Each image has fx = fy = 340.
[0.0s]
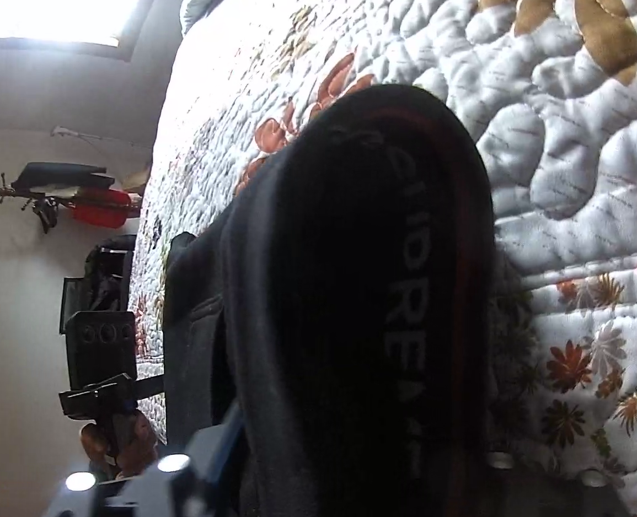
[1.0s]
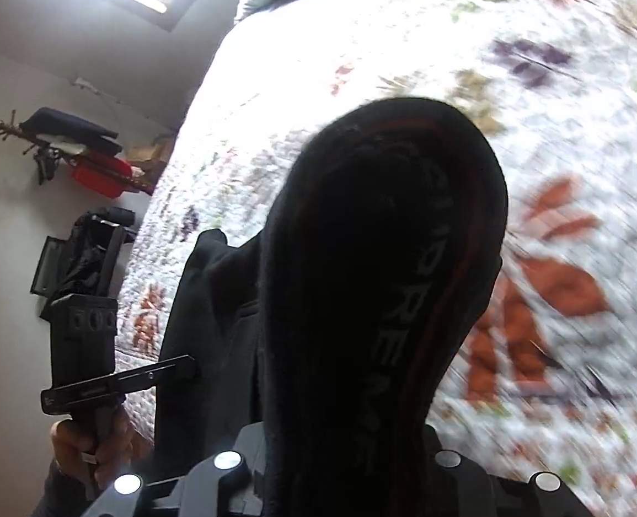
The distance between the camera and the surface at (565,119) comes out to 17.6 centimeters.
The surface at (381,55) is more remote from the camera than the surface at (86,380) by 16.2 centimeters.
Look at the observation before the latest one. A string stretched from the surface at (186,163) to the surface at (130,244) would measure 188.5 centimeters.
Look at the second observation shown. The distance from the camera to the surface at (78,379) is 22.1 centimeters.
